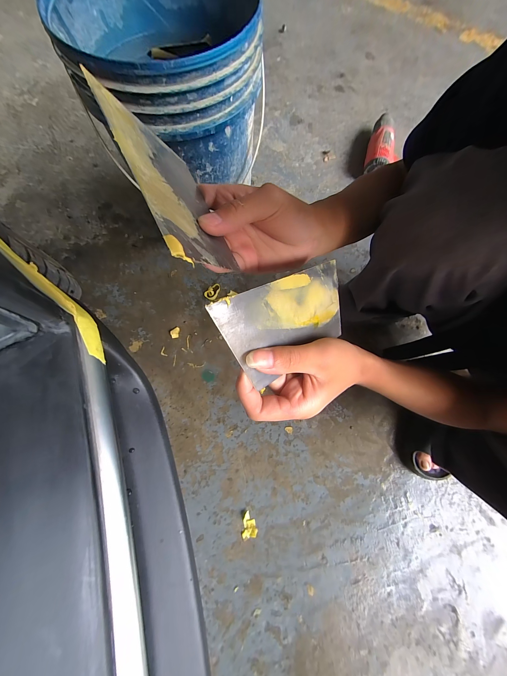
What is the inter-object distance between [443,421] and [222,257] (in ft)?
1.086

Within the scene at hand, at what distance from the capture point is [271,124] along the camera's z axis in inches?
31.14

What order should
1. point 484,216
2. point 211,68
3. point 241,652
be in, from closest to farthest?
point 484,216 → point 211,68 → point 241,652

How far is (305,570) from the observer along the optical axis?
18.78 inches

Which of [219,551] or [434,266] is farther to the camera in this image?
[219,551]

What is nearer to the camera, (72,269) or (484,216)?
(484,216)

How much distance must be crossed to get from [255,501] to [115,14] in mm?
999

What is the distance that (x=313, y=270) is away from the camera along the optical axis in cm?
18.6

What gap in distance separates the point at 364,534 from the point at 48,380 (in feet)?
2.163

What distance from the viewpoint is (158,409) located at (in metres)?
0.203

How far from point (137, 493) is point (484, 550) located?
76.5 cm

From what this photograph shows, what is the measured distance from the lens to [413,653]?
46.1 centimetres

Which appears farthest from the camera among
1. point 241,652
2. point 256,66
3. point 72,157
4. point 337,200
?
point 72,157

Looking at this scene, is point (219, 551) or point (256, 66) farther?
point (219, 551)

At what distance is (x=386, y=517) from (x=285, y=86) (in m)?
1.425

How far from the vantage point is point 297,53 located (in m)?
0.919

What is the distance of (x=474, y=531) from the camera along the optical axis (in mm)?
503

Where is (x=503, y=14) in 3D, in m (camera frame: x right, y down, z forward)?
(1.055, -1.362, 0.944)

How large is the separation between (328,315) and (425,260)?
91 millimetres

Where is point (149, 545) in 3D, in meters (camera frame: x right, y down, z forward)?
(-0.078, 0.155, 0.168)

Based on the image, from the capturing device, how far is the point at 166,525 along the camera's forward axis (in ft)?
0.579

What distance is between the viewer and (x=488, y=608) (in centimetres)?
47.9

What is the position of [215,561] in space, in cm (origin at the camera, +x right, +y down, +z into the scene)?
(-7.9, 46.7, 46.9)
